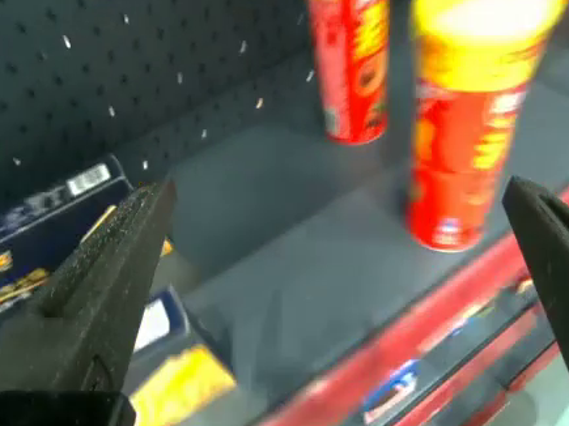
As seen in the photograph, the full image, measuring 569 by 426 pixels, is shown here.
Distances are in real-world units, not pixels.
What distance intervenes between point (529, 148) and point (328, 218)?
21.7 centimetres

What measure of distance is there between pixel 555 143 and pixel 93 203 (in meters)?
0.433

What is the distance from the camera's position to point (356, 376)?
0.329 metres

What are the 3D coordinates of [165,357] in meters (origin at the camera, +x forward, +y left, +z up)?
(0.254, 0.070, -0.085)

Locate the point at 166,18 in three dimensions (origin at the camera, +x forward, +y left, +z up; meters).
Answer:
(0.392, 0.106, 0.177)

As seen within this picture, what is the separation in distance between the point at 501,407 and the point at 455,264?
2.950 feet

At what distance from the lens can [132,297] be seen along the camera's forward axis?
3.90 inches

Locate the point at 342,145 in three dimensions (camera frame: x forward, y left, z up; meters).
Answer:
(0.463, -0.064, 0.073)

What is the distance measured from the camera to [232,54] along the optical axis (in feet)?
1.492

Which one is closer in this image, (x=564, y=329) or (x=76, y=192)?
(x=564, y=329)

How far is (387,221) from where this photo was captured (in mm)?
391

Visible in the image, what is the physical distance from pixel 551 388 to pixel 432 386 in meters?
0.632

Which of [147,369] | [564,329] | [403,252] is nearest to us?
[564,329]

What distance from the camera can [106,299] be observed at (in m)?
0.085

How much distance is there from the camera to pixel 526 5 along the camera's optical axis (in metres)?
0.195

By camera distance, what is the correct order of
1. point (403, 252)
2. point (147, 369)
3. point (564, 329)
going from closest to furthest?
point (564, 329) → point (147, 369) → point (403, 252)

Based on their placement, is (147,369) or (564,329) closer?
(564,329)

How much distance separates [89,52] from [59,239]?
16.0cm

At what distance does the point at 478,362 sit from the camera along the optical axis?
707mm

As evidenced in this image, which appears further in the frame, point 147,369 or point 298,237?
point 298,237

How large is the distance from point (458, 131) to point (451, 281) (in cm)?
15.0

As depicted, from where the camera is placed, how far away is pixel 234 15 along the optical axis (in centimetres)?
43.0

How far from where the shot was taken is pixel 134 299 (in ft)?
0.328
